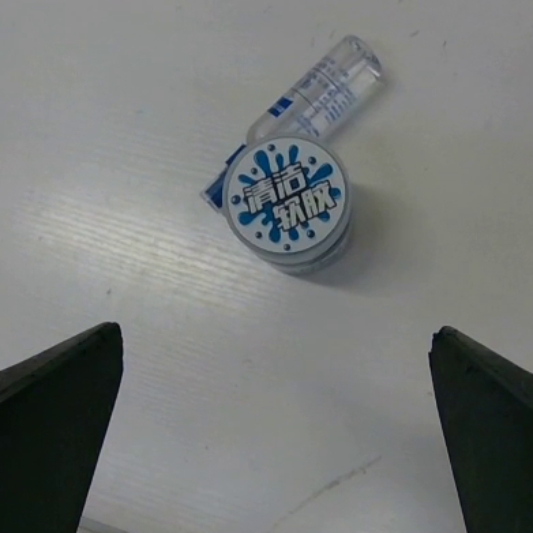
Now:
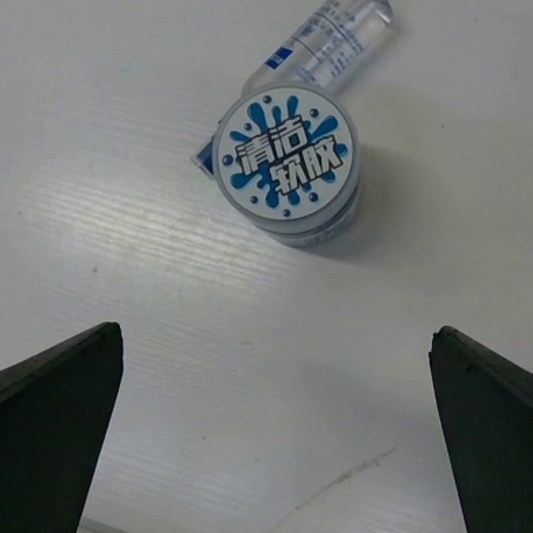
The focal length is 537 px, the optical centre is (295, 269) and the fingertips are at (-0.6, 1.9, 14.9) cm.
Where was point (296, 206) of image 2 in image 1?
[295, 241]
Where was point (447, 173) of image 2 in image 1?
[430, 210]
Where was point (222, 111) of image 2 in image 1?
[229, 152]
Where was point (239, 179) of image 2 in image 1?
[245, 216]
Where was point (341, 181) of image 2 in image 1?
[335, 220]
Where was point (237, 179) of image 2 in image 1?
[244, 216]
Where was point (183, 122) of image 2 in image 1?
[192, 159]
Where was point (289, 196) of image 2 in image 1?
[290, 233]
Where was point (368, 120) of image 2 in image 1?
[359, 162]
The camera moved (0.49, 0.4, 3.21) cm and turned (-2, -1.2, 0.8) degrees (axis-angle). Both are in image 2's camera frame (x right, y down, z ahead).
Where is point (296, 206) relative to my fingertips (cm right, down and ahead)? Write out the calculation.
In image 1: (295, 241)
Lens distortion: small
With the camera's turn undone = (295, 241) rotated by (2, 1.2, -0.8) degrees = (306, 222)
Disparity in y = 222 - 206 = 16 px
Pixels from centre = 222 - 269 = -47 px
Depth = (focal length * move down - pixels from centre * move ahead) / disparity = (537 * 0.4 - (-47) * 3.21) / 16 = (214.8 - (-150.87)) / 16 = 365.67 / 16 = 22.9 cm
Right of the camera = (x - centre x) * depth / focal length = (296 - 295) * 22.9 / 537 = 0.0 cm
Down from the camera = (y - centre y) * depth / focal length = (206 - 269) * 22.9 / 537 = -2.7 cm
From the fingertips = (right, down, depth) - fingertips = (0.0, -2.7, 22.9) - (-0.6, 1.9, 14.9) = (0.6, -4.6, 8.0) cm
Would closing now pinch that exact spot? no
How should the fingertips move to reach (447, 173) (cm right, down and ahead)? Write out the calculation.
In image 1: (430, 210)
Lens distortion: small
With the camera's turn undone = (430, 210) rotated by (2, 1.2, -0.8) degrees = (442, 189)
Disparity in y = 189 - 173 = 16 px
Pixels from centre = 189 - 269 = -80 px
Depth = (focal length * move down - pixels from centre * move ahead) / disparity = (537 * 0.4 - (-80) * 3.21) / 16 = (214.8 - (-256.8)) / 16 = 471.6 / 16 = 29.5 cm
Right of the camera = (x - centre x) * depth / focal length = (447 - 295) * 29.5 / 537 = 8.4 cm
Down from the camera = (y - centre y) * depth / focal length = (173 - 269) * 29.5 / 537 = -5.3 cm
From the fingertips = (right, down, depth) - fingertips = (8.4, -5.3, 29.5) - (-0.6, 1.9, 14.9) = (9.0, -7.2, 14.6) cm
Would closing now pinch that exact spot? no
